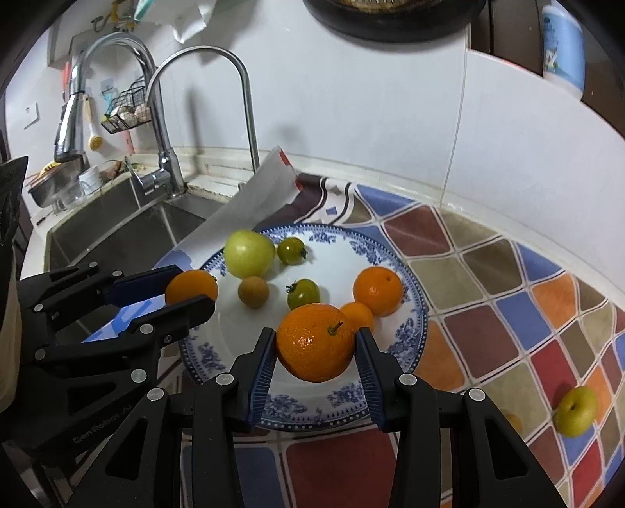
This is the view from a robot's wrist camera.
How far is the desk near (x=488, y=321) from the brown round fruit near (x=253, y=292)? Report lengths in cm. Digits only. 22.9
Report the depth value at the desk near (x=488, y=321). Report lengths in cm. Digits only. 19.2
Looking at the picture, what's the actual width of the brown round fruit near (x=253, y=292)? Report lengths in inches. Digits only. 1.1
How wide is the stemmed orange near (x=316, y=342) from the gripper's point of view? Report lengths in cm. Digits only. 3.9
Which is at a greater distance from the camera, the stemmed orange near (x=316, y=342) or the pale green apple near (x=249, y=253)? pale green apple
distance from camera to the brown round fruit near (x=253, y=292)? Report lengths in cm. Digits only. 20.0
